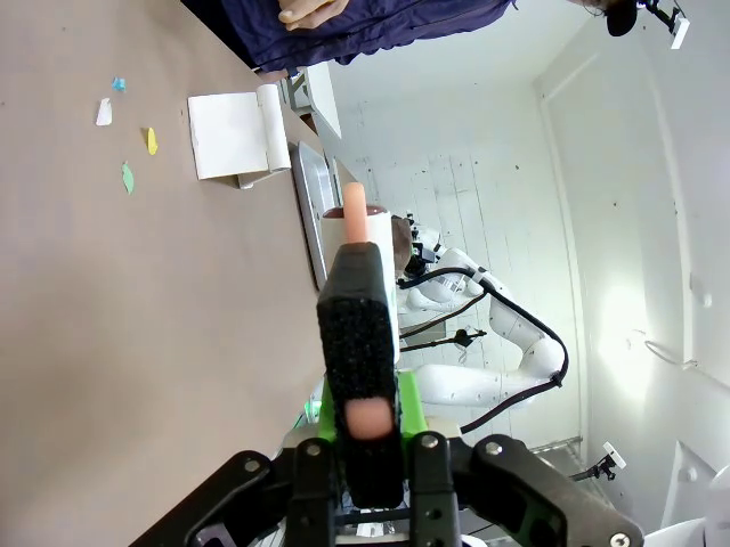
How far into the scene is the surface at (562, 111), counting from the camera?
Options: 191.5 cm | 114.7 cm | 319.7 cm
319.7 cm
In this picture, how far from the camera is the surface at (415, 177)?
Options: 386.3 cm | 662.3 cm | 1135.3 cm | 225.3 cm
386.3 cm
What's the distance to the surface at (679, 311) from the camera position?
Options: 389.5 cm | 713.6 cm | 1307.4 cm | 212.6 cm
212.6 cm
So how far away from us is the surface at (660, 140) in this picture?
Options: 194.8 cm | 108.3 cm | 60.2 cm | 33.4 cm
194.8 cm
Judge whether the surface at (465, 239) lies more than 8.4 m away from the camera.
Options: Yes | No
No
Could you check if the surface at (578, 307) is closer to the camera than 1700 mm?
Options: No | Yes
No
